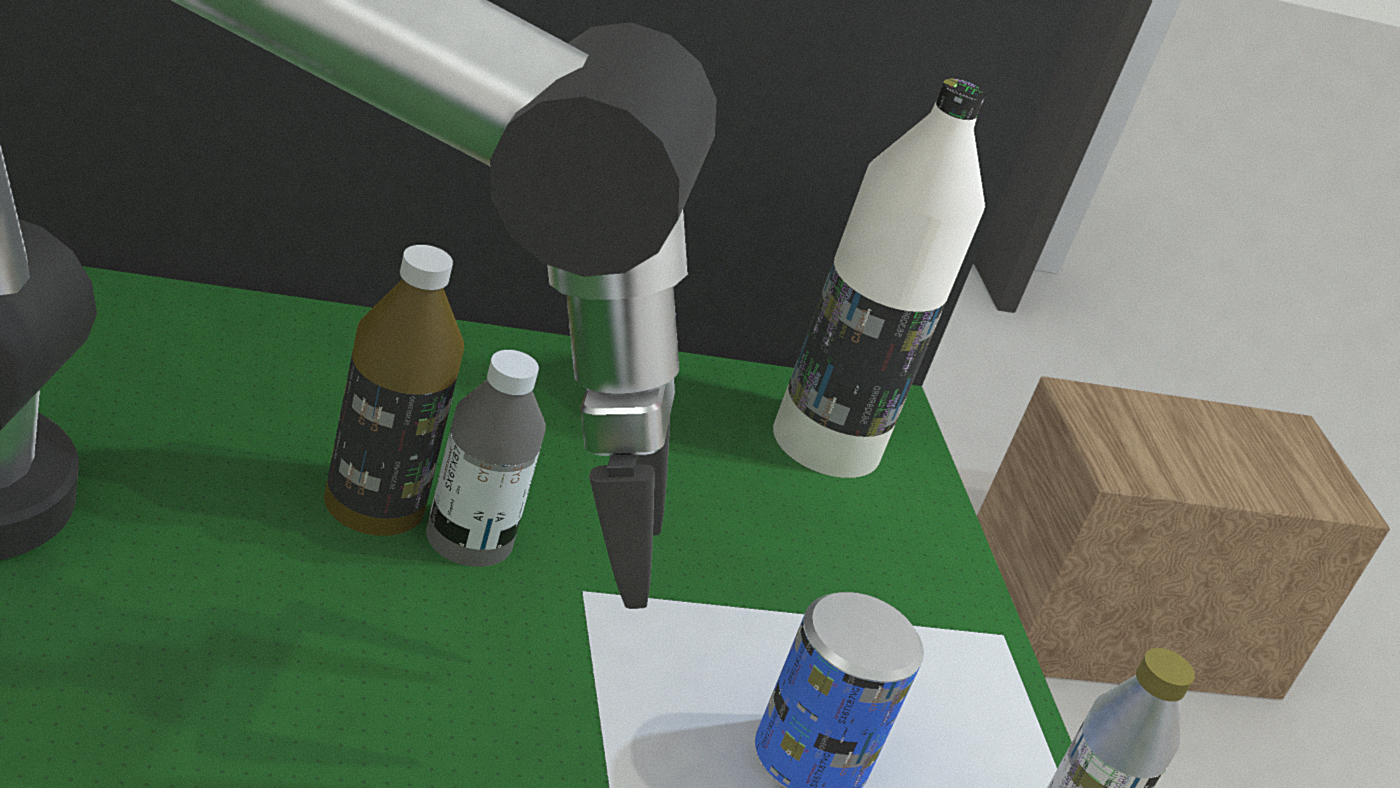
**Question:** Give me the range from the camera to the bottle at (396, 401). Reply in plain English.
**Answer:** Maybe 1107 millimeters.

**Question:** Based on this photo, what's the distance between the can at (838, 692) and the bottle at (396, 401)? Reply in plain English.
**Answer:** Straight line: 325 millimeters.

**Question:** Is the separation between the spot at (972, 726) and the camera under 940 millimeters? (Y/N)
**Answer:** N.

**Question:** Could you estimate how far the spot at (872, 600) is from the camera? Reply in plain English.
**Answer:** About 1072 millimeters from the camera.

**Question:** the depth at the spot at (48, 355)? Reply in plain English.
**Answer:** 1016 millimeters from the camera.

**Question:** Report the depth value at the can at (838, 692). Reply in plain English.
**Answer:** 1028 millimeters from the camera.

